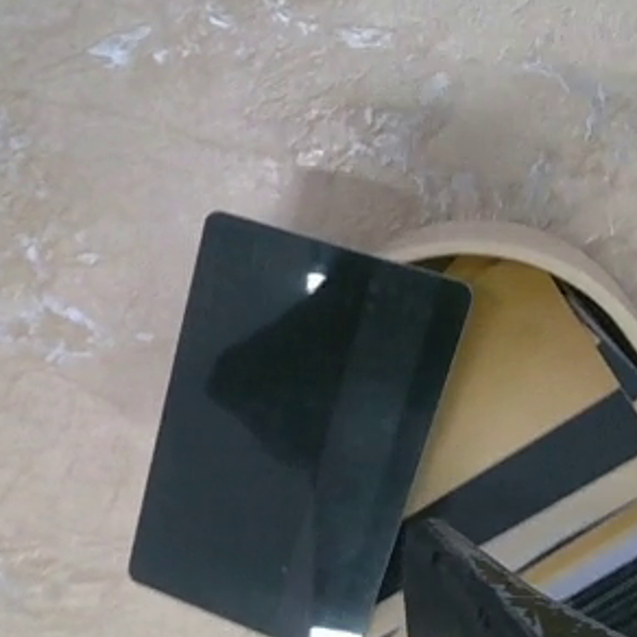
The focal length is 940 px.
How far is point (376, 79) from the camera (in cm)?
20.9
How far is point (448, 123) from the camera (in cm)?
20.7
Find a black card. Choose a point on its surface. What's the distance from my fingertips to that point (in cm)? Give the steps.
Where the fingertips would meet: at (193, 543), depth ≈ 14.8 cm
Black card: at (321, 326), depth ≈ 18.1 cm
Forward = object depth - fingertip depth = 18.1 - 14.8 = 3.3 cm
Right of the fingertips ≈ 2.3 cm
Down from the fingertips ≈ -3.6 cm
Total distance = sqrt(forward^2 + right^2 + down^2) = sqrt(3.3^2 + 2.3^2 + (-3.6)^2) = 5.4 cm
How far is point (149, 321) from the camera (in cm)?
24.2
